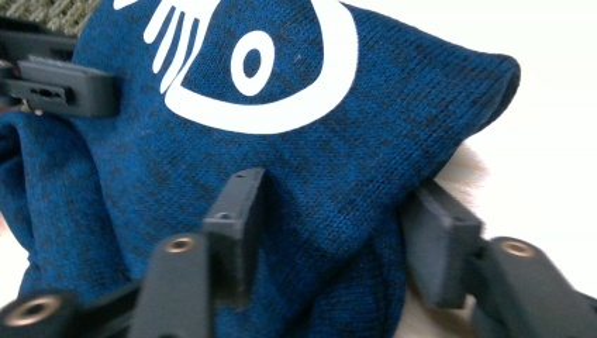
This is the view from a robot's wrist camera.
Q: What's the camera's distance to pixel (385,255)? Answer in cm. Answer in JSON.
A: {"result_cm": 7.8}
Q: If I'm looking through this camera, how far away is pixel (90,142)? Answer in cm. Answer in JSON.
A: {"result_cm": 14.7}
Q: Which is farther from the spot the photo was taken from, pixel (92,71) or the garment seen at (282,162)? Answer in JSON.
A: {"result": "pixel (92,71)"}
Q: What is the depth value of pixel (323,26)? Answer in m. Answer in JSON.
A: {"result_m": 0.103}
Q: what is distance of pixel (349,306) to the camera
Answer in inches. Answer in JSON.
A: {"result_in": 3.0}
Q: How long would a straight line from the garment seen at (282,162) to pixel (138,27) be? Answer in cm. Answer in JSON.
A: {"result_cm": 12.8}
